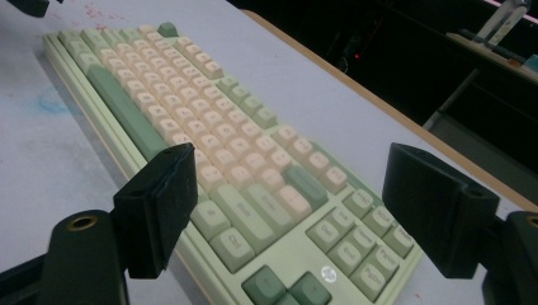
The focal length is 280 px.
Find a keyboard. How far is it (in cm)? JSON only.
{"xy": [293, 238], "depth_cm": 18.1}
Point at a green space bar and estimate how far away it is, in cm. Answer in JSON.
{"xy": [149, 141], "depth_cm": 19.6}
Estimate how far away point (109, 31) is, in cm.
29.1
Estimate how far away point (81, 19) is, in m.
0.349
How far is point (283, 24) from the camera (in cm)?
178.0
